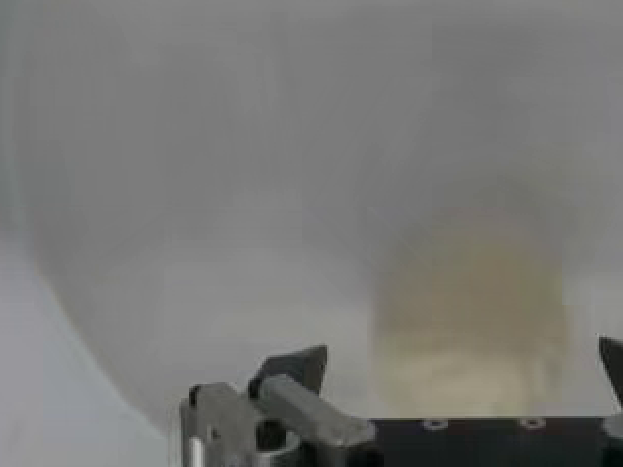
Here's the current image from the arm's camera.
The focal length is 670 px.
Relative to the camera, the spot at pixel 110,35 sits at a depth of 25 cm.
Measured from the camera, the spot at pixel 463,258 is 27 cm away.
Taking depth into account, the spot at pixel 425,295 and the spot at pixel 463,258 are 2 cm apart.
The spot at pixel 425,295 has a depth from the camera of 27 cm.
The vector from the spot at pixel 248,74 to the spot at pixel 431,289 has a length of 11 cm.
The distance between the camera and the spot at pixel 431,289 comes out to 27 cm.
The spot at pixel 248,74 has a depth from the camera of 25 cm.
